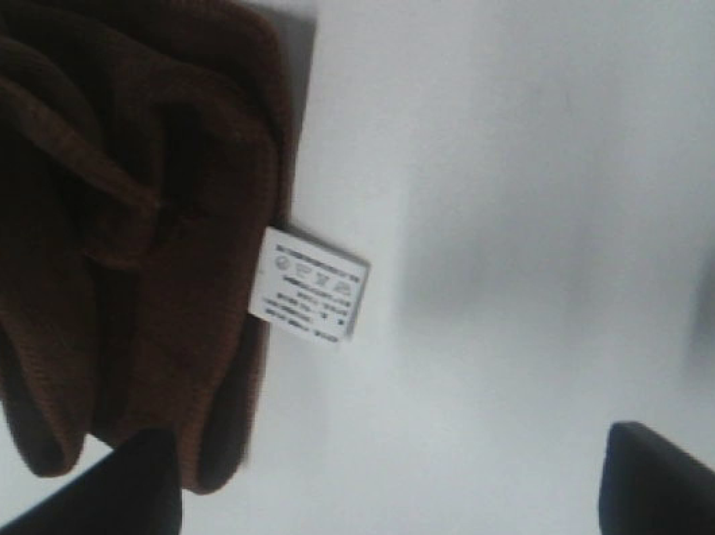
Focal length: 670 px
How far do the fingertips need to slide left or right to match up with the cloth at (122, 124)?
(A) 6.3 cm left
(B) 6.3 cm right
(A)
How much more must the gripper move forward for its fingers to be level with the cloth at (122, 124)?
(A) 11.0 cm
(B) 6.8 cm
(B)
